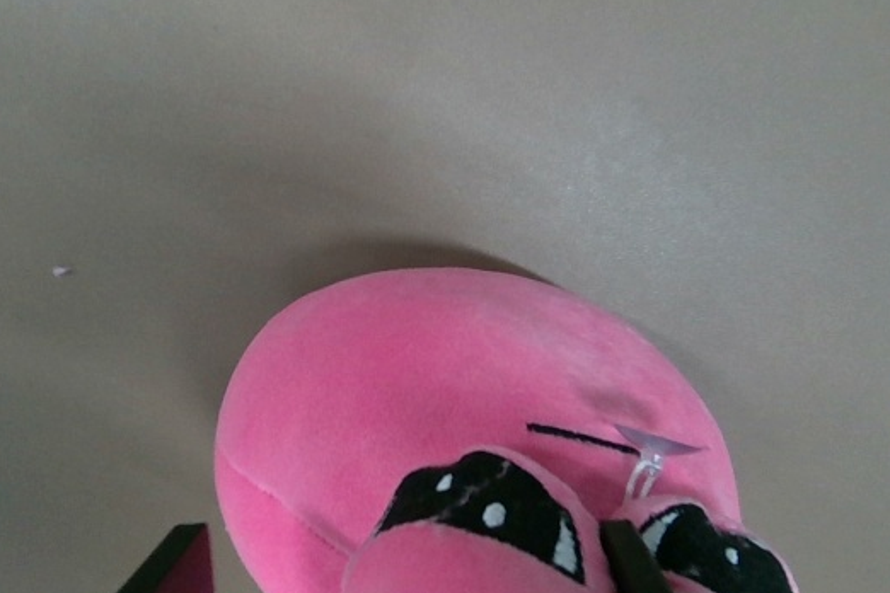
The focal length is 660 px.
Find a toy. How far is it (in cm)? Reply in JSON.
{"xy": [435, 431], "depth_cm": 20.6}
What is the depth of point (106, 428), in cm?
29.7
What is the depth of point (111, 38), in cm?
26.1
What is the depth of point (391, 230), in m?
0.277
